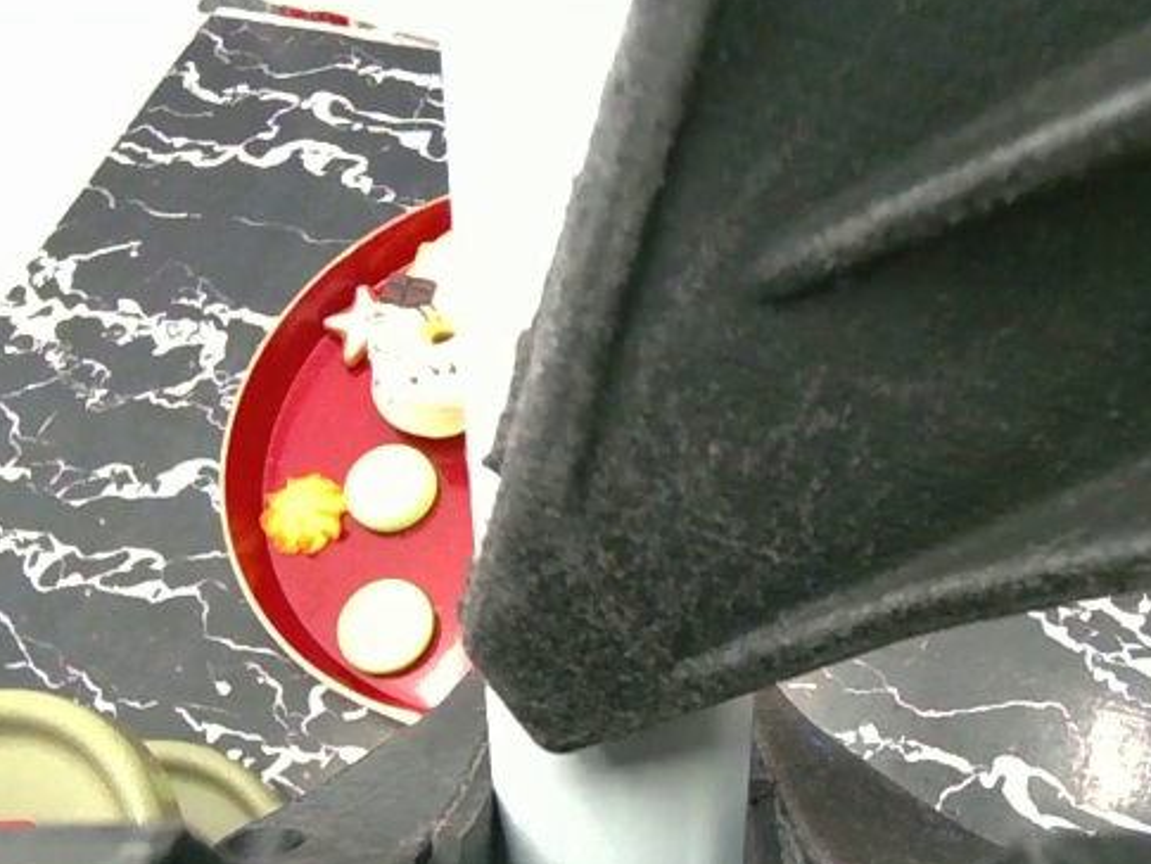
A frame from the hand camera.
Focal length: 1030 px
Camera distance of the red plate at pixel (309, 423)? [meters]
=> Its depth is about 0.530 meters.
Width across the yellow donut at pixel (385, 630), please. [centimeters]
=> Best guess: 4.5 centimeters.
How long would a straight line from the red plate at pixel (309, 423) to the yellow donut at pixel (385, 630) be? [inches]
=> Estimated: 5.2 inches.
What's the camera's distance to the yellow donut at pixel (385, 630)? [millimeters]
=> Maybe 466 millimeters.
